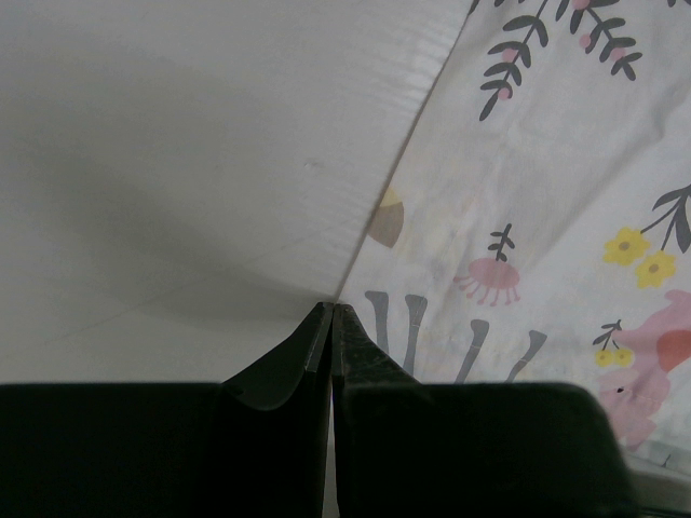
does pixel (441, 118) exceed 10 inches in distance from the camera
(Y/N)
N

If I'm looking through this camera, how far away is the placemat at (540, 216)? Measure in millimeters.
145 millimeters

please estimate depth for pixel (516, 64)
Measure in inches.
5 inches

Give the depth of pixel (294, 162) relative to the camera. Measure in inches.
5 inches

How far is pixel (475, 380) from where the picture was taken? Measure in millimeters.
164 millimeters

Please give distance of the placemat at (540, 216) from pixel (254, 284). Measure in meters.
0.10 meters

